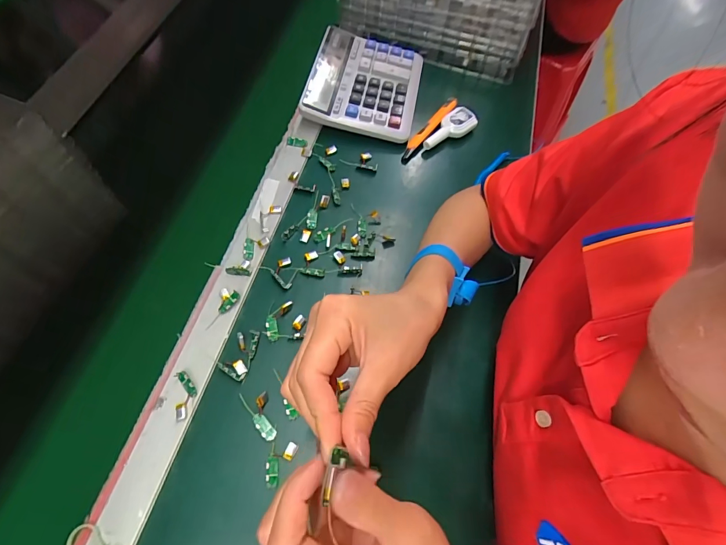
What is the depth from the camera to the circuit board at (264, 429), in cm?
38.3
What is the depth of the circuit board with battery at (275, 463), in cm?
37.0
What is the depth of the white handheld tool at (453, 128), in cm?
56.8
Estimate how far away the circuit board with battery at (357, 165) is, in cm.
54.3
